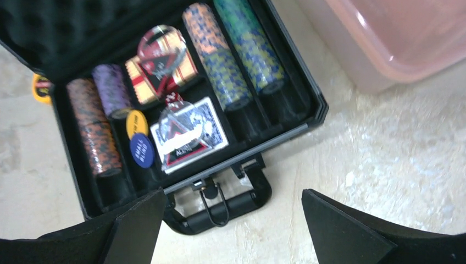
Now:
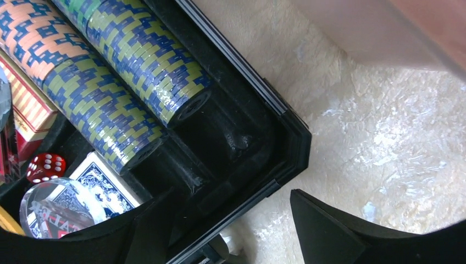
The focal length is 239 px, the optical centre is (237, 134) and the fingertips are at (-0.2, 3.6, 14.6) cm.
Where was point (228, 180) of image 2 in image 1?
[281, 124]
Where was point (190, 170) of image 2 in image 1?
[254, 125]
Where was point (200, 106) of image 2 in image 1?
[274, 90]
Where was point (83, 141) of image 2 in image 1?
[205, 90]
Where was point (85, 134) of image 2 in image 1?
[217, 83]
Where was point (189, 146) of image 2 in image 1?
[263, 107]
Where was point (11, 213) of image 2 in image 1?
[147, 117]
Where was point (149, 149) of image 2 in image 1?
[241, 102]
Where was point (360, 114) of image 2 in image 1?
[356, 120]
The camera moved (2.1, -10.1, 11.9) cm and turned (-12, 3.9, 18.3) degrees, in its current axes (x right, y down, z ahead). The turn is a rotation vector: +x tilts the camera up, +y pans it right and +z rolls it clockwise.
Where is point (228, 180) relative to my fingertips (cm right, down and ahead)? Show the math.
Match in image 1: (281, 124)
Lens distortion: small
With the camera's turn undone = (281, 124) rotated by (12, -3.9, -18.3) degrees = (252, 63)
Parallax in y = 63 - 180 = -117 px
Pixels from centre = 63 - 134 = -71 px
Depth = (focal length * move down - pixels from centre * move ahead) / parallax = (239 * (-10.1) - (-71) * 11.9) / (-117) = (-2413.9 - (-844.9)) / (-117) = -1569 / (-117) = 13.4 cm
Right of the camera = (x - centre x) * depth / focal length = (228 - 237) * 13.4 / 239 = -0.5 cm
Down from the camera = (y - centre y) * depth / focal length = (180 - 134) * 13.4 / 239 = 2.6 cm
From the fingertips = (right, down, depth) - fingertips = (-0.5, 2.6, 13.4) - (-0.2, 3.6, 14.6) = (-0.3, -1.0, -1.2) cm
Between the fingers? maybe
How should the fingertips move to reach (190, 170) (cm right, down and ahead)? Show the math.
Match in image 1: (254, 125)
Lens distortion: small
With the camera's turn undone = (254, 125) rotated by (12, -3.9, -18.3) degrees = (226, 72)
Parallax in y = 72 - 170 = -98 px
Pixels from centre = 72 - 134 = -62 px
Depth = (focal length * move down - pixels from centre * move ahead) / parallax = (239 * (-10.1) - (-62) * 11.9) / (-98) = (-2413.9 - (-737.8)) / (-98) = -1676.1 / (-98) = 17.1 cm
Right of the camera = (x - centre x) * depth / focal length = (190 - 237) * 17.1 / 239 = -3.4 cm
Down from the camera = (y - centre y) * depth / focal length = (170 - 134) * 17.1 / 239 = 2.6 cm
From the fingertips = (right, down, depth) - fingertips = (-3.4, 2.6, 17.1) - (-0.2, 3.6, 14.6) = (-3.2, -1.0, 2.5) cm
Between the fingers? no
